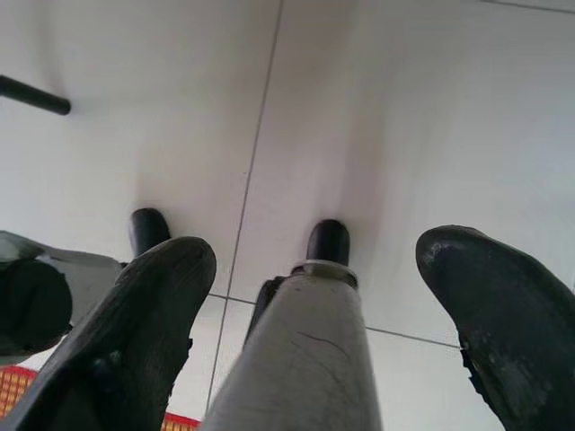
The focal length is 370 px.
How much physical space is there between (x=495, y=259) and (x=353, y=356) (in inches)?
3.79

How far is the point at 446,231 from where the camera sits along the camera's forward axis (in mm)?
92

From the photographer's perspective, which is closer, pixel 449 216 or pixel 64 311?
pixel 64 311

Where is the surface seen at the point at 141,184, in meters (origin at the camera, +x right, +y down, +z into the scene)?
(-0.261, -0.046, 0.668)

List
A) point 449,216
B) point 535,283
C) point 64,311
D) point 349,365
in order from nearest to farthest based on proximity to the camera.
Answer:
1. point 535,283
2. point 349,365
3. point 64,311
4. point 449,216

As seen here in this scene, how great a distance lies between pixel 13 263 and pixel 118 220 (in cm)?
39.4

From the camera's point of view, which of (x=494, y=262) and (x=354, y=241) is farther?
(x=354, y=241)

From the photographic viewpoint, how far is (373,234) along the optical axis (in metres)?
0.627

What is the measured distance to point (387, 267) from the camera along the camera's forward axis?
2.070ft

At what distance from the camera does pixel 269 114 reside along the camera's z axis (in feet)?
2.116

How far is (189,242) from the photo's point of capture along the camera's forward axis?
0.096 metres

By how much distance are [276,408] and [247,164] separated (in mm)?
552

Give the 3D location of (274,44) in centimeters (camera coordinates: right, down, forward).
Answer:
(-1.8, -29.1, 64.4)

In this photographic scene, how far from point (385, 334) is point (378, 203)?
0.230 metres

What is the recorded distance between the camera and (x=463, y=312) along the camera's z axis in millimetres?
85

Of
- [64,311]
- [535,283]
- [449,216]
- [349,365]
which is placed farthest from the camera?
[449,216]

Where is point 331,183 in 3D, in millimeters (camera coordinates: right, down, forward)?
(80, -46, 632)

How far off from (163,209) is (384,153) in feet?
1.329

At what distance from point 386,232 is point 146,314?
23.30 inches

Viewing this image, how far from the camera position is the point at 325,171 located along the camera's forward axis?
0.633m

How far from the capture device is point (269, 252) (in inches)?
25.85

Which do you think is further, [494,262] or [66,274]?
[66,274]

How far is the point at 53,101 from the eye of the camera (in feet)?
2.146
